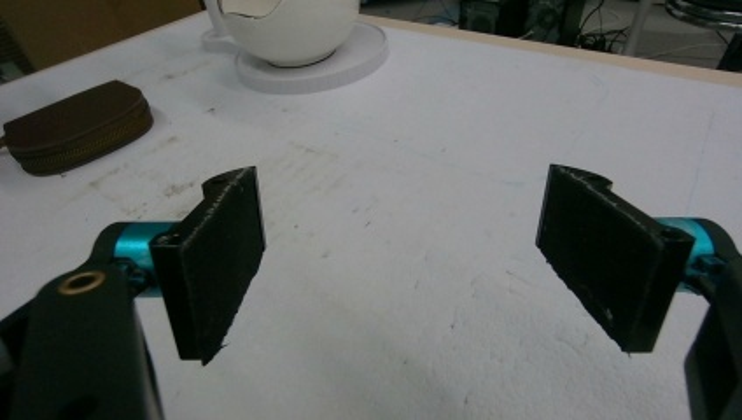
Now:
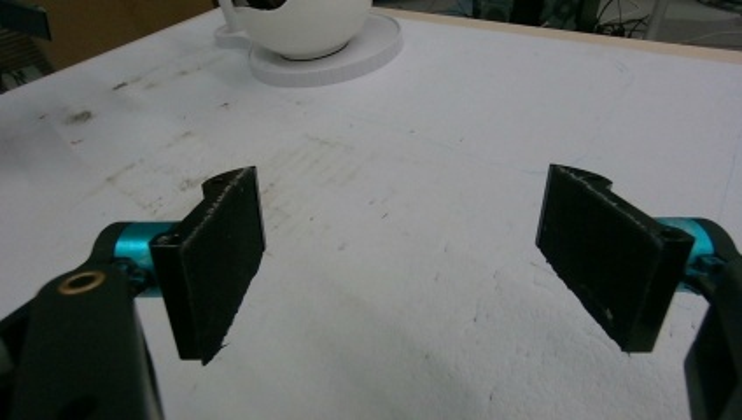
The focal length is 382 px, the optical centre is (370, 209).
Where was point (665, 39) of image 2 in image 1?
[644, 50]
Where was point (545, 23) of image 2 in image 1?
[529, 32]
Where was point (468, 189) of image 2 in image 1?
[448, 199]
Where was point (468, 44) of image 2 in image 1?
[451, 55]
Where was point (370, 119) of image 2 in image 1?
[355, 128]
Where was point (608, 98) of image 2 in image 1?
[583, 112]
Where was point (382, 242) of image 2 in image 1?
[364, 250]
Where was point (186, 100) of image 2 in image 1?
[172, 105]
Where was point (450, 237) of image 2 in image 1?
[430, 245]
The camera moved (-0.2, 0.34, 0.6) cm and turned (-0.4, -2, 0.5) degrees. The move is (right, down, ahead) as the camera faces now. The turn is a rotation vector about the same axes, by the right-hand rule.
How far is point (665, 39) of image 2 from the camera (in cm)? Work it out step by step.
Match in image 1: (644, 50)
Lens distortion: small
Corrected for the turn = (644, 50) rotated by (0.4, 2, -0.5) degrees = (664, 40)
Parallax in x = 664 - 665 = -1 px, too small to triangulate
Estimated depth ≈ 167.4 cm
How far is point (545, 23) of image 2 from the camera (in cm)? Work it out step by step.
Match in image 1: (529, 32)
Lens distortion: small
Corrected for the turn = (529, 32) rotated by (0.4, 2, -0.5) degrees = (544, 25)
Parallax in y = 25 - 23 = 2 px, too small to triangulate
Estimated depth ≈ 151.9 cm
